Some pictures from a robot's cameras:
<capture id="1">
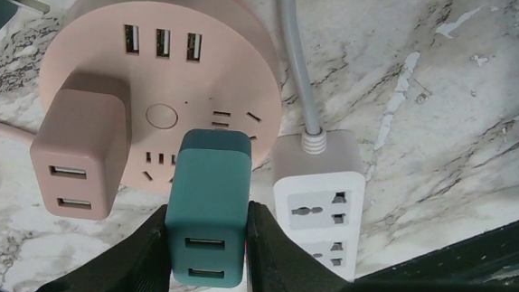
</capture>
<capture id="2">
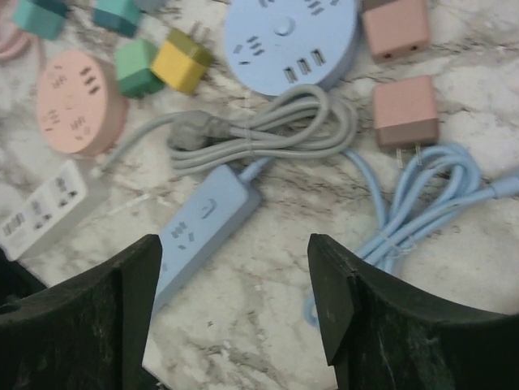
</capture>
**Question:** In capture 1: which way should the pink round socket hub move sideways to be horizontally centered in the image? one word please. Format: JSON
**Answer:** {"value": "right"}

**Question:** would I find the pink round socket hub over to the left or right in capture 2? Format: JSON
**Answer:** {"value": "left"}

